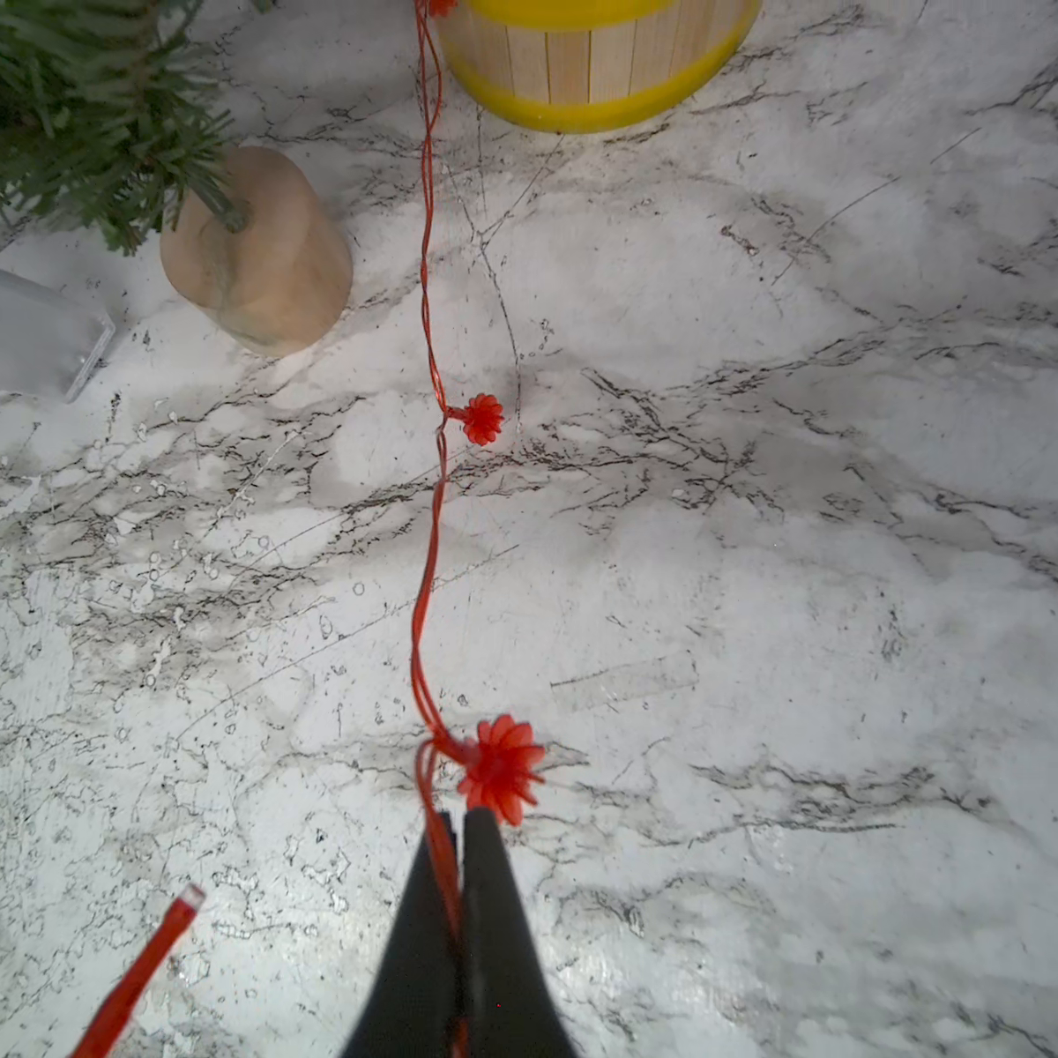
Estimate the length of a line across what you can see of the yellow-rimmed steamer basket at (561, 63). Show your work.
Physical size ≈ 12.9 cm
Edge pixels: (448, 66), (721, 66)
Size in pixels = 721 - 448 = 273 px
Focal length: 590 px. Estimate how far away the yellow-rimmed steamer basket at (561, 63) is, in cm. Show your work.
Distance from the camera = focal length * physical size / size in pixels = 590 * 12.9 / 273 = 27.9 cm
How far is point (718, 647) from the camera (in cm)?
23.9
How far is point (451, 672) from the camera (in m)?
0.258
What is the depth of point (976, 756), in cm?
21.7
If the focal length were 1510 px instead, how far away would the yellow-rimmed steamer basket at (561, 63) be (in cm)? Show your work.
Distance from the camera = focal length * physical size / size in pixels = 1510 * 12.9 / 273 = 71.4 cm
